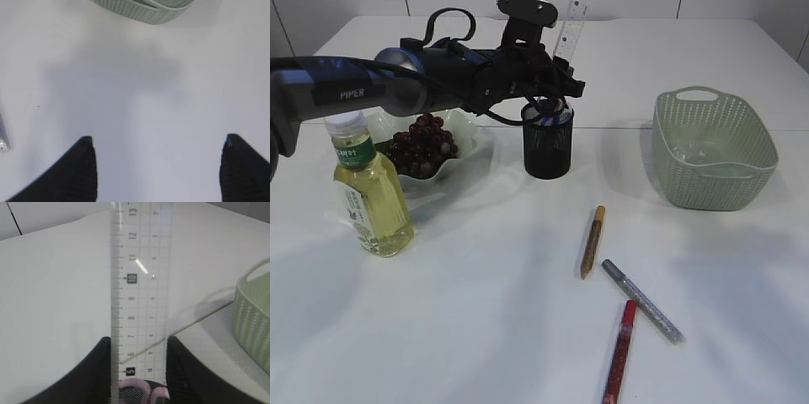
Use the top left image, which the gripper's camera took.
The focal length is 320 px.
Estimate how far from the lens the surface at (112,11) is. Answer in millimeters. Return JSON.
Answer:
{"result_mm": 445}
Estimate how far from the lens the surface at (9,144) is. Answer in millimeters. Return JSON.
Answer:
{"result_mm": 400}
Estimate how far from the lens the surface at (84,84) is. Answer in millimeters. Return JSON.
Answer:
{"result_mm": 426}
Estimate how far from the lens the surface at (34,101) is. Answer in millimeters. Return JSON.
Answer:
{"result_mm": 412}
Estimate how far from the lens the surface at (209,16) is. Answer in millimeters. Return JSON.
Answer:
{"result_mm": 476}
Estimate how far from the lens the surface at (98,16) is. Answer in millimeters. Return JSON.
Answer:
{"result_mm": 443}
